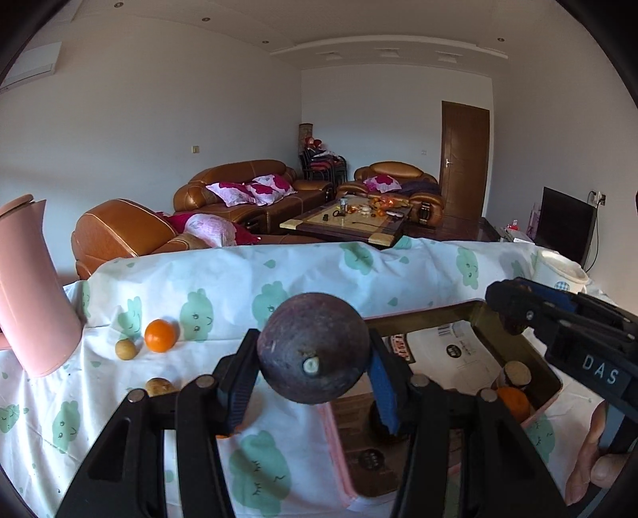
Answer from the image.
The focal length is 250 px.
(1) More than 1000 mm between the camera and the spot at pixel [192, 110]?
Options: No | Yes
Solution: Yes
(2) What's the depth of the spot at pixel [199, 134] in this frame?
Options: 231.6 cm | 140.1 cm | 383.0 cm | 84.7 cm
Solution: 231.6 cm
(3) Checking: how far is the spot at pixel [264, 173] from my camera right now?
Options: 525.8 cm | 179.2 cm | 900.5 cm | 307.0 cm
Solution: 307.0 cm
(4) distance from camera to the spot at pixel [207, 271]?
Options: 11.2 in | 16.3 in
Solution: 11.2 in
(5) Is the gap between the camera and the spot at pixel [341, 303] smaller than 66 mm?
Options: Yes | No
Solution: No
